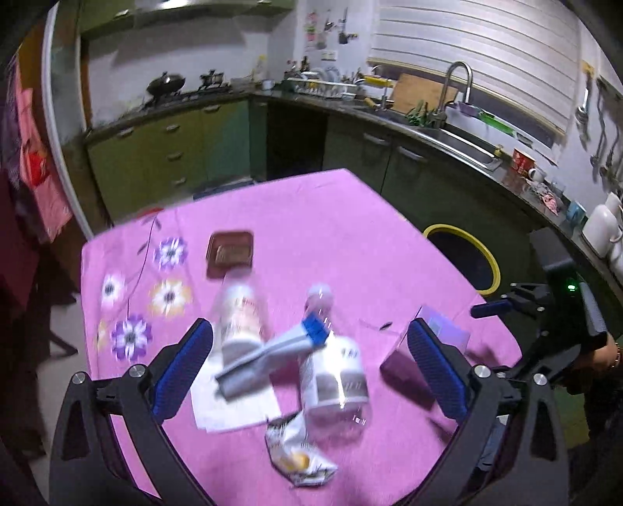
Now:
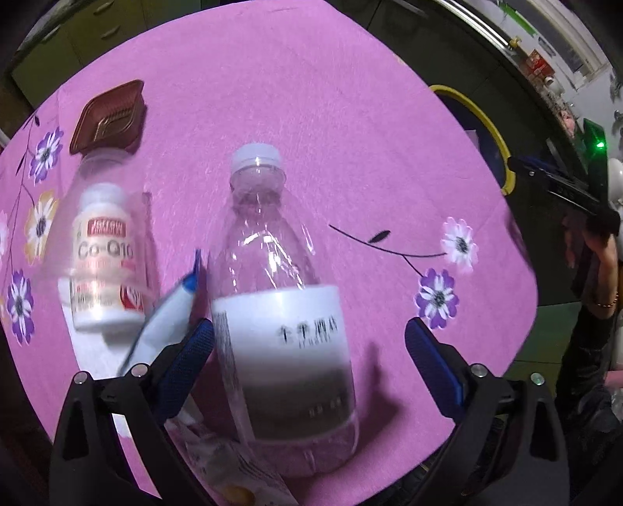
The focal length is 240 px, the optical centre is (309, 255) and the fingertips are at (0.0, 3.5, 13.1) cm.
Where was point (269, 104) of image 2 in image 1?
[323, 257]
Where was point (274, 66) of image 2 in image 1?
[324, 231]
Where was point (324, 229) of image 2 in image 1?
[355, 322]
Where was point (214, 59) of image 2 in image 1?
[287, 222]
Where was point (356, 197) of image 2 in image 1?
[373, 307]
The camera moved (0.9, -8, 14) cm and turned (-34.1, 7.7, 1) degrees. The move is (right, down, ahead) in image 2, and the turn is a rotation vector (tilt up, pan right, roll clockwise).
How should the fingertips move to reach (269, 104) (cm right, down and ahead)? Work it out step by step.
In image 1: (323, 257)
Lens distortion: too large to triangulate
Estimated depth ≈ 17.0 cm
Right of the camera ≈ -3.3 cm
Down from the camera ≈ -12.6 cm
Offset = (right, down, depth) - fingertips = (-3.3, -12.6, 17.0) - (0.0, 3.5, 13.1) = (-3.3, -16.1, 3.9) cm
Would closing now pinch that exact spot? no
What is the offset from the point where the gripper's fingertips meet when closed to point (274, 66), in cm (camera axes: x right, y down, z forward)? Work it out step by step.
In image 1: (324, 231)
Lens distortion: too large to triangulate
Estimated depth ≈ 18.0 cm
Right of the camera ≈ -3.5 cm
Down from the camera ≈ -18.6 cm
Offset = (right, down, depth) - fingertips = (-3.5, -18.6, 18.0) - (0.0, 3.5, 13.1) = (-3.5, -22.1, 4.9) cm
Would closing now pinch that exact spot? no
